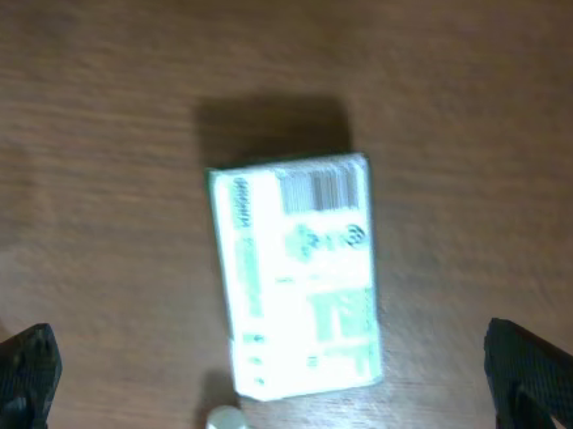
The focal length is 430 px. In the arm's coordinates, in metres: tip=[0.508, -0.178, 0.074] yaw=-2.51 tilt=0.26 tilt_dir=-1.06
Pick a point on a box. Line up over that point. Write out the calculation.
Box: at (292, 205)
Where the gripper would land: (255, 267)
Offset right in the picture ≈ 0.012 m
Offset up in the picture ≈ 0.022 m
Picture right, in the arm's axes = (cos(yaw), sin(yaw)) = (cos(-2.51), sin(-2.51)) = (-0.807, -0.590)
Picture up, in the arm's axes = (-sin(yaw), cos(yaw)) = (0.590, -0.807)
Move = offset right · picture right + offset up · picture up = 0.012 · (-0.807, -0.590) + 0.022 · (0.590, -0.807) = (0.003, -0.025) m
Target = tip + move = (0.508, -0.178) + (0.003, -0.025) = (0.511, -0.203) m
Distance to move = √(0.003² + (-0.025)²) = 0.025 m
Lined up to begin with (within 0.02 m)? 0.025 ≥ 0.02, so no
